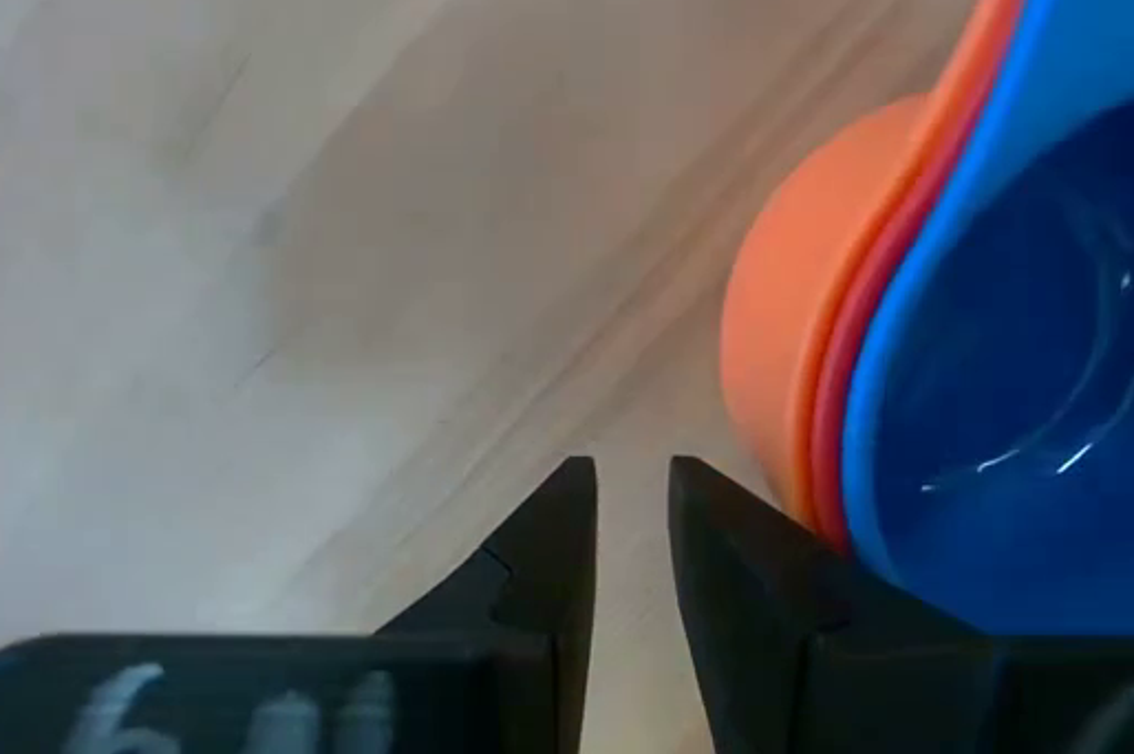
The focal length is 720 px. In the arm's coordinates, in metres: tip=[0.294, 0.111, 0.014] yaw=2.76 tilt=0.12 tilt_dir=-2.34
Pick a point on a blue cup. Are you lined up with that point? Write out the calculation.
Blue cup: pixel (1062, 415)
Going straight down, the gripper lands at: (622, 437)
Error right in the image ~ 0.074 m
Error up in the image ~ 0.007 m
Image right, in the arm's axes = (cos(yaw), sin(yaw)) = (cos(2.76), sin(2.76)) = (-0.928, 0.372)
Image up, in the arm's axes = (-sin(yaw), cos(yaw)) = (-0.372, -0.928)
Move = error right * image right + error up * image up = 0.074 * (-0.928, 0.372) + 0.007 * (-0.372, -0.928) = (-0.071, 0.021) m
Target = tip + move = (0.294, 0.111) + (-0.071, 0.021) = (0.223, 0.132) m
Length of the move = sqrt((-0.071)**2 + 0.021**2) = 0.074 m
Lined up (within 0.02 m)? 0.074 >= 0.02, so no
